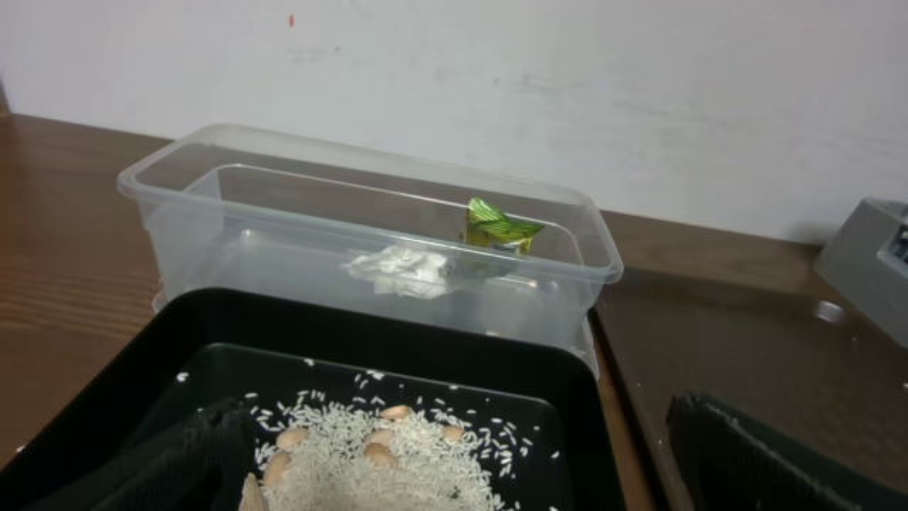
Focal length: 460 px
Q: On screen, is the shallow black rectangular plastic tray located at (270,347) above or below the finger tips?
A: above
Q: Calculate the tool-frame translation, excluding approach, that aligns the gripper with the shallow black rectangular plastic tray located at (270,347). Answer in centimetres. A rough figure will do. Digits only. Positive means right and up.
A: -13, -12
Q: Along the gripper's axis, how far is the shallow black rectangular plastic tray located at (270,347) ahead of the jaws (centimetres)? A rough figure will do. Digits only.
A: 18
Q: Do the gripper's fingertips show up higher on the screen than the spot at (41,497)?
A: yes
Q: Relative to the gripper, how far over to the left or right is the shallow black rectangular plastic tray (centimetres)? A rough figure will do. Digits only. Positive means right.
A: -13
